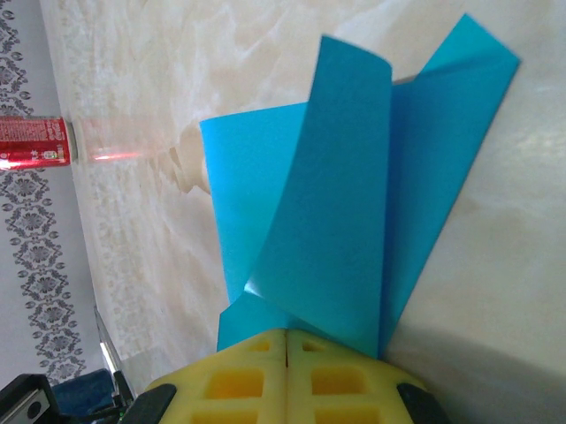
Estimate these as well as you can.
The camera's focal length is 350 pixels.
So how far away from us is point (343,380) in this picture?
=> Maybe 7.2cm.
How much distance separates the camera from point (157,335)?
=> Its depth is about 25.4cm.
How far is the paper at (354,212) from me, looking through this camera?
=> I'd say 6.8cm.
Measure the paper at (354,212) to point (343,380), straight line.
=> It's about 3.5cm.
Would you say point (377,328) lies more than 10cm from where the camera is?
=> No.
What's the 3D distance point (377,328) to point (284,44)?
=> Somewhere around 6.8cm.
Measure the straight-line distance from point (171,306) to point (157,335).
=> Estimated: 6.1cm.
